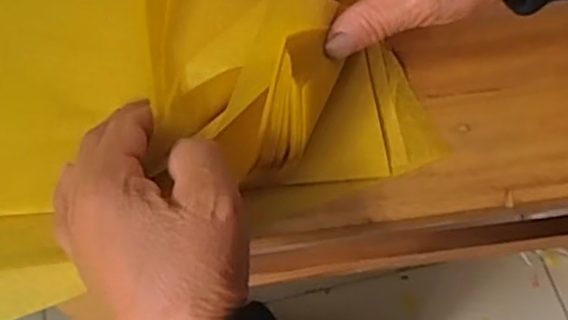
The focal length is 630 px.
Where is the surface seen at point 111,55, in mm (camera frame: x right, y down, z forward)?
(-95, -58, 338)

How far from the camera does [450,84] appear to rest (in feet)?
1.134

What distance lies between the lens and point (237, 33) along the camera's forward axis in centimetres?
29.4

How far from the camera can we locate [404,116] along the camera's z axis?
33.6cm

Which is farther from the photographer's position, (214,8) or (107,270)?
(214,8)

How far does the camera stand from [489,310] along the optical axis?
0.766m

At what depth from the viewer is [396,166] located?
32.3 centimetres

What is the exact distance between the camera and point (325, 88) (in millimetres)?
316

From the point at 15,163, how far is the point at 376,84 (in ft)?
0.635

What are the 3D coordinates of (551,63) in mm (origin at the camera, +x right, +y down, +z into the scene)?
(147, -54, 352)

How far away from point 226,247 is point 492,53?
8.04 inches

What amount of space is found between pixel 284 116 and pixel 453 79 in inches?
4.40

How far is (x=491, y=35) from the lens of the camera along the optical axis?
0.363 metres

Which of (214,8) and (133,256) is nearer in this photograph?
(133,256)

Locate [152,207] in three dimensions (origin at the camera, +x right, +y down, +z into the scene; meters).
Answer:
(-0.051, 0.018, 0.241)

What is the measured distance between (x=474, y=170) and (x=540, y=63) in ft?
0.258

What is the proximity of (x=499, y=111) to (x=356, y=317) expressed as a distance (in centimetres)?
46.3

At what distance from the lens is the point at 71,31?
34.2 centimetres

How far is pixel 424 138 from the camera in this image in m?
0.331

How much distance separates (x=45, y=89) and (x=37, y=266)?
9.3cm
